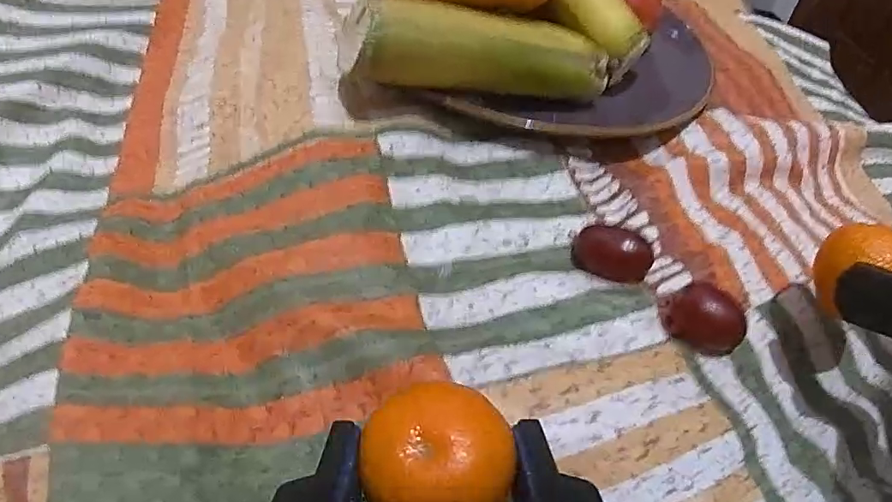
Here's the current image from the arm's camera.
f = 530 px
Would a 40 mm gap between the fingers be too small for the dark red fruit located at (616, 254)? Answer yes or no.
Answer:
no
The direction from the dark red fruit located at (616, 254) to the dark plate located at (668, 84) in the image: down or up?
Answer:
up
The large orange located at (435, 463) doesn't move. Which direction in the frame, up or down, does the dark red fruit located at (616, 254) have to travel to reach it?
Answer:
down
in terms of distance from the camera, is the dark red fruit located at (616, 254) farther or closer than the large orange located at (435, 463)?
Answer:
farther
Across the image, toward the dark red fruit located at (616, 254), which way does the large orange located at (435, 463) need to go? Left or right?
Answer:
right
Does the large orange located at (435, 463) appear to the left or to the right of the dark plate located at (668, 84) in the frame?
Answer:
left
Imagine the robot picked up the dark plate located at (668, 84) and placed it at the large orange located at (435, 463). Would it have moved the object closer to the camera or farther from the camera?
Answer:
closer
